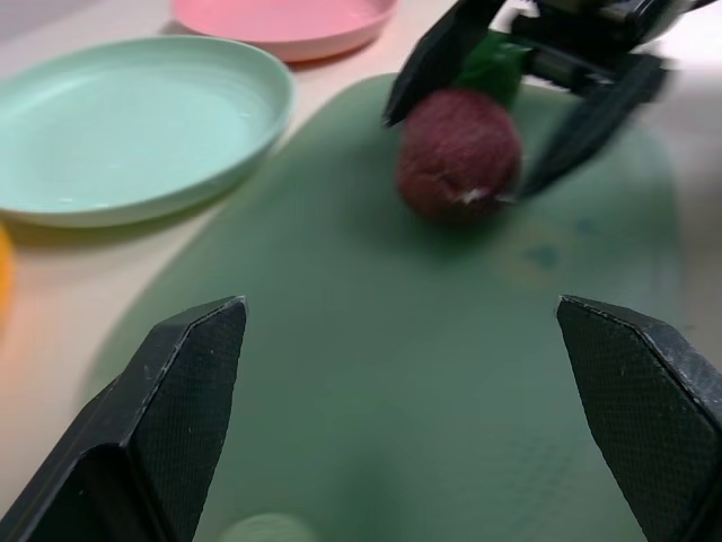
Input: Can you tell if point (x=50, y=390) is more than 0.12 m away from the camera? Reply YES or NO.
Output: YES.
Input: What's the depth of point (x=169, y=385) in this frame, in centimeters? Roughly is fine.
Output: 7 cm.
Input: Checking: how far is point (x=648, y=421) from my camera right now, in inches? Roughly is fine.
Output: 3 in.
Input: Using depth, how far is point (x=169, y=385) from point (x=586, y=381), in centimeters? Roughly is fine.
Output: 8 cm.
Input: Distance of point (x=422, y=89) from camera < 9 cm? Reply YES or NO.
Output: NO.
